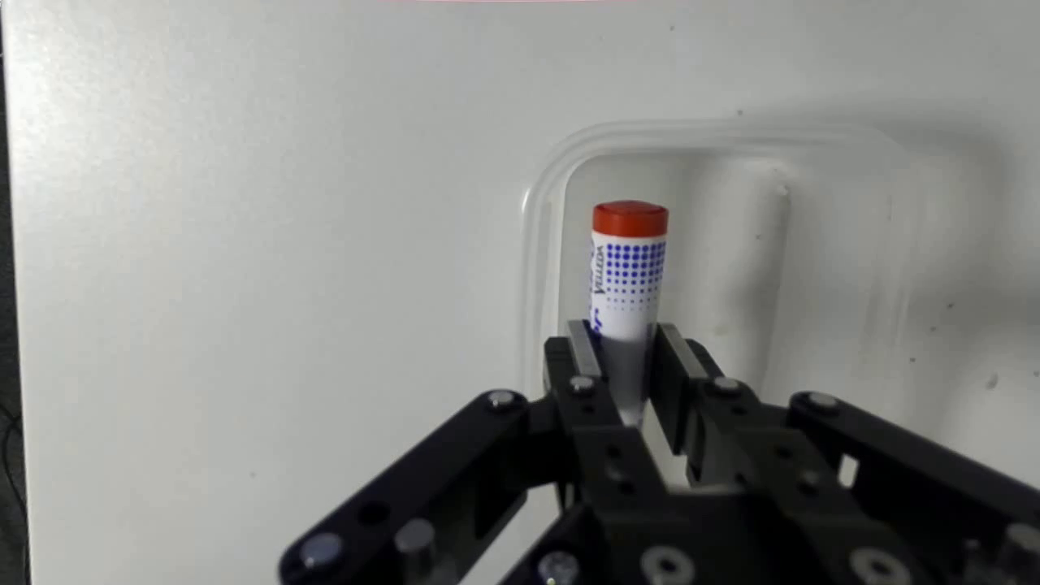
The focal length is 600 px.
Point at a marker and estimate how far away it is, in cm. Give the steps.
Position in the image: (630, 222)
Endpoints: (590, 309), (656, 315)
Size in pixels = √((656 − 590)² + (315 − 309)²) = 66 px
True size ≈ 1.8 cm
Depth = focal length × true size ÷ size in pixels = 600 × 1.8 ÷ 66 = 16.4 cm
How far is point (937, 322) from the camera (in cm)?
23.2
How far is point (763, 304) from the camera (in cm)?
23.3
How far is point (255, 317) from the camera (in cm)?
24.3
